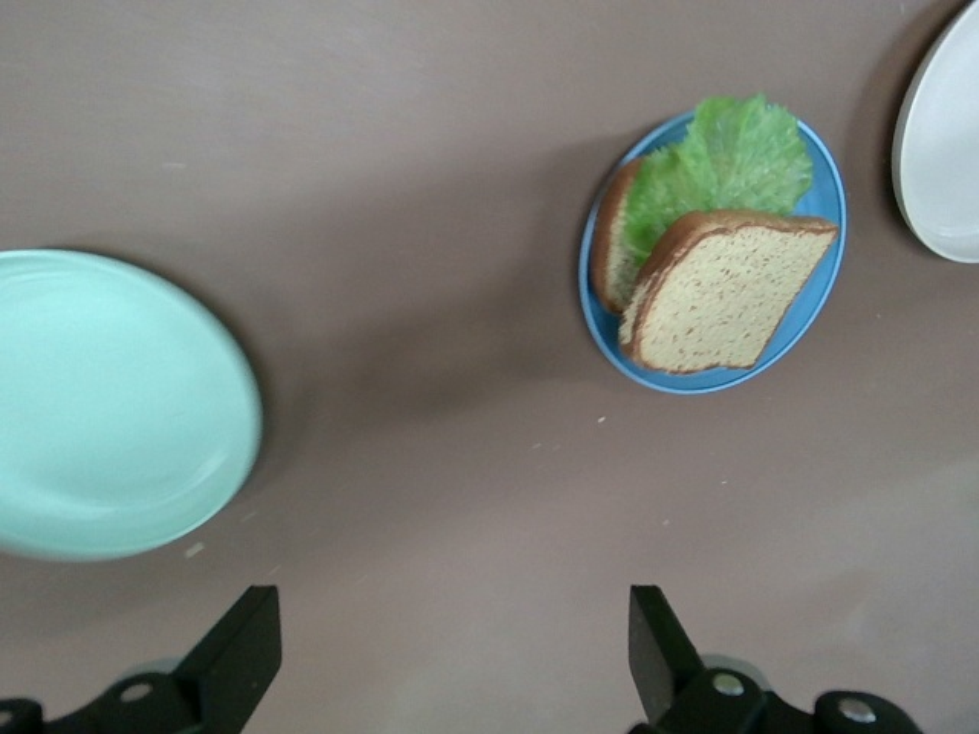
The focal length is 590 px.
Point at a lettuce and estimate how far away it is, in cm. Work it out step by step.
Pixel: (742, 159)
Edge pixels: (628, 196), (801, 138)
Size in pixels = √((801 - 628)² + (196 - 138)²) = 182 px
Actual size ≈ 11.2 cm
Distance = focal length · actual size / size in pixels = 590 · 11.2 / 182 = 36.3 cm
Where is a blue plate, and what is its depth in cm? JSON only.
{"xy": [823, 199], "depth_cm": 41.4}
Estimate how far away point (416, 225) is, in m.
0.373
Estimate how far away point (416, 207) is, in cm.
36.9
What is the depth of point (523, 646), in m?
0.538
